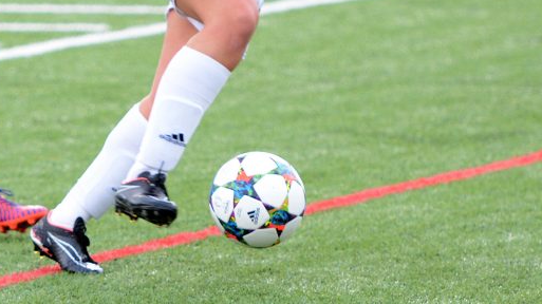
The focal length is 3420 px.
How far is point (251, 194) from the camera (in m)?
8.852
